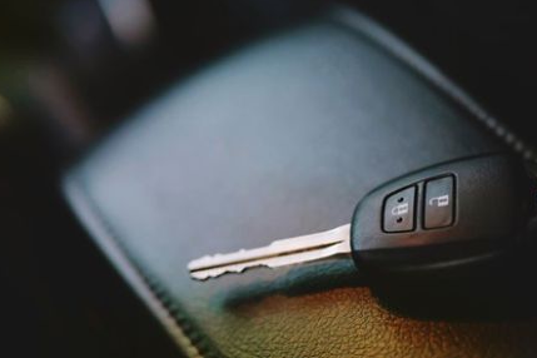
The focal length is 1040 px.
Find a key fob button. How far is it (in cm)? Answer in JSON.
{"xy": [438, 203], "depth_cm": 23.3}
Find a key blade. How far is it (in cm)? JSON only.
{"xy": [276, 254], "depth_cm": 25.5}
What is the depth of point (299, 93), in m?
0.305
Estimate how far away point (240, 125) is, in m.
0.307
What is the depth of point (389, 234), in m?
0.234
